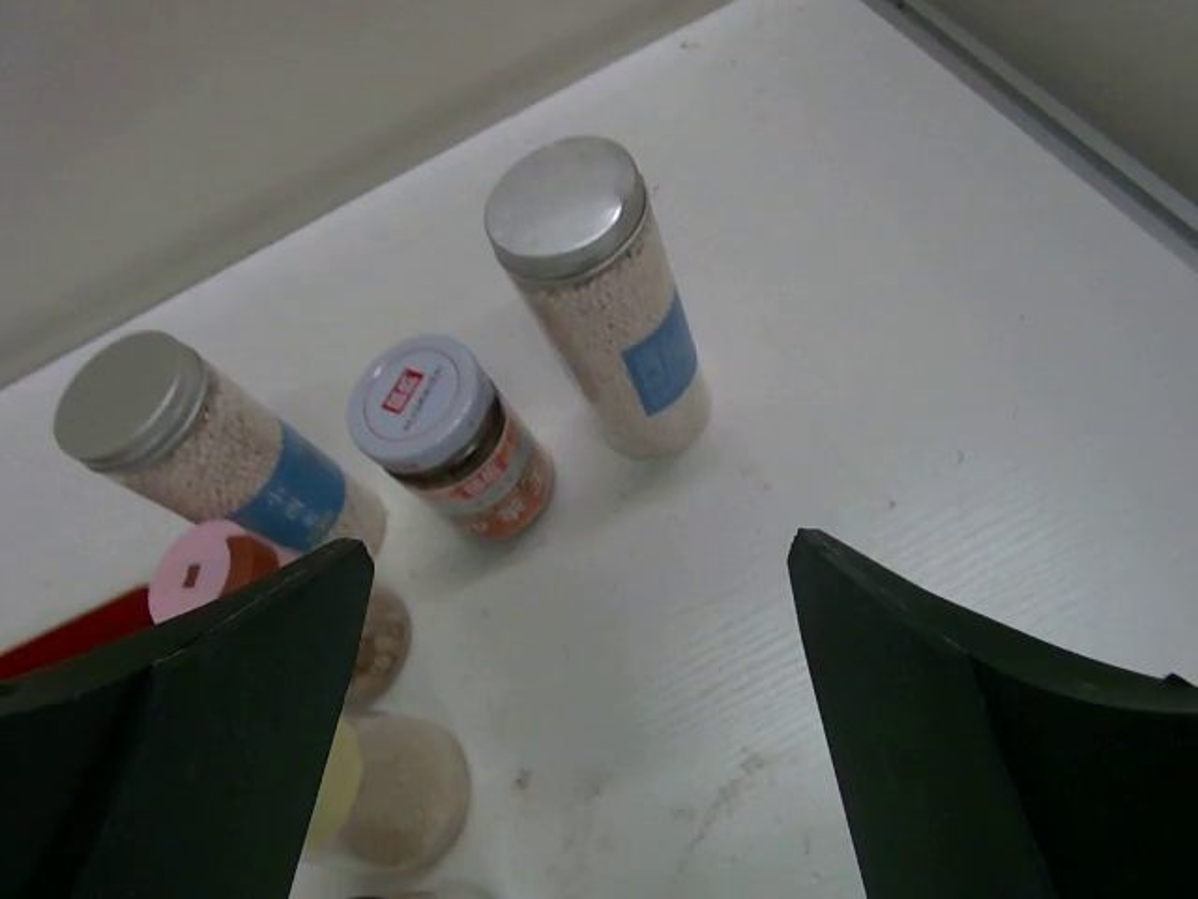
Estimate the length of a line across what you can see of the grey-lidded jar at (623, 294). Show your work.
Physical size ≈ 5.3 cm
Endpoints: (539, 321), (672, 279)
Size in the image = √((672 - 539)² + (321 - 279)²) = 139 px
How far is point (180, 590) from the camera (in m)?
0.274
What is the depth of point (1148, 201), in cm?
36.5
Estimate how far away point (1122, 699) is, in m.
0.063
